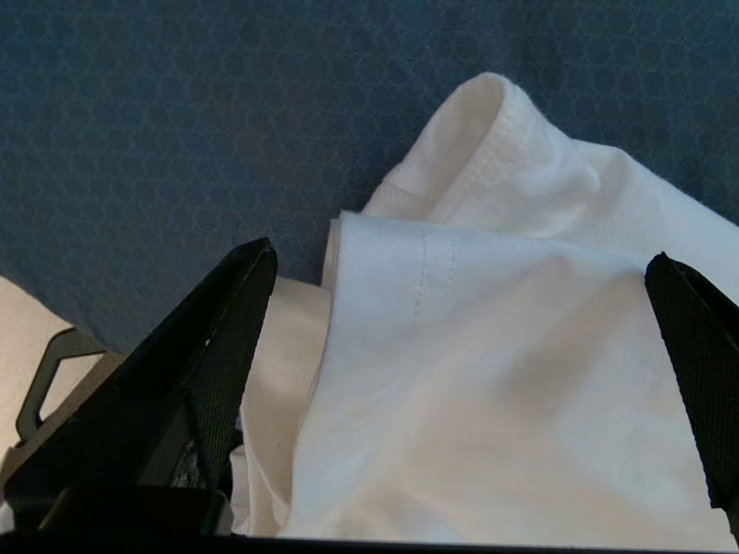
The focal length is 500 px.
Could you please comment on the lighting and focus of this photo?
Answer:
The lighting is rather dim and the focus is slightly soft, though the main shapes are still clear.
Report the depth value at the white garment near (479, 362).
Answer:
About 14.8 cm
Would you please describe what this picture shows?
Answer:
A piece of folded white fabric with stitched seams lies between two black gripper fingers, beside a dark blue patterned surface.
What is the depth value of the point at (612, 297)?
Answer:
About 13.8 cm
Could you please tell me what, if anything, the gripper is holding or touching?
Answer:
It seems to be touching white fabric.
